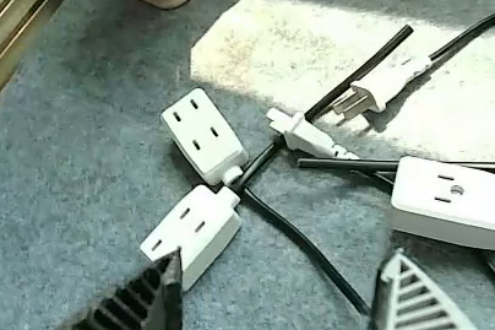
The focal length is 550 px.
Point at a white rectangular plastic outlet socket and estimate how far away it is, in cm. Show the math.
Location: (202, 134)
Endpoints: (179, 101), (233, 177)
Size in pixels = √((233 - 179)² + (177 - 101)²) = 93 px
Actual size ≈ 5.4 cm
Distance from the camera = focal length × actual size / size in pixels = 550 × 5.4 / 93 = 31.9 cm
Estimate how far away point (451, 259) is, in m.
0.245
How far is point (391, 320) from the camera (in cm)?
10.0
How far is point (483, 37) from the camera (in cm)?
28.8
